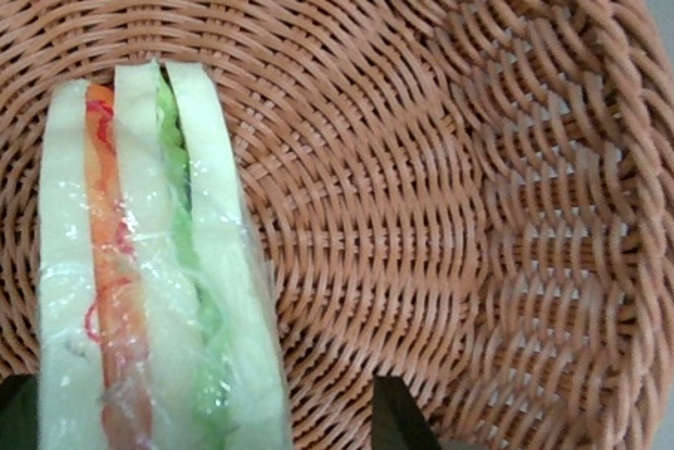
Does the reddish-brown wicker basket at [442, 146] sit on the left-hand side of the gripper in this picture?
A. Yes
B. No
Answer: B
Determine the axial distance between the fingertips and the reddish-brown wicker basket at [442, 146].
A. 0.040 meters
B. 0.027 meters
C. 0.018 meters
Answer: A
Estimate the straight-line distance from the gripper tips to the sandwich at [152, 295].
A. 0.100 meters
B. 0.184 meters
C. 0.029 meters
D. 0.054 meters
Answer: D
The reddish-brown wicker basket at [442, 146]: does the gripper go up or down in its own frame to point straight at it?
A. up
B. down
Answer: A
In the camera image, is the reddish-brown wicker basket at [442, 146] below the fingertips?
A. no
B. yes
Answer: A
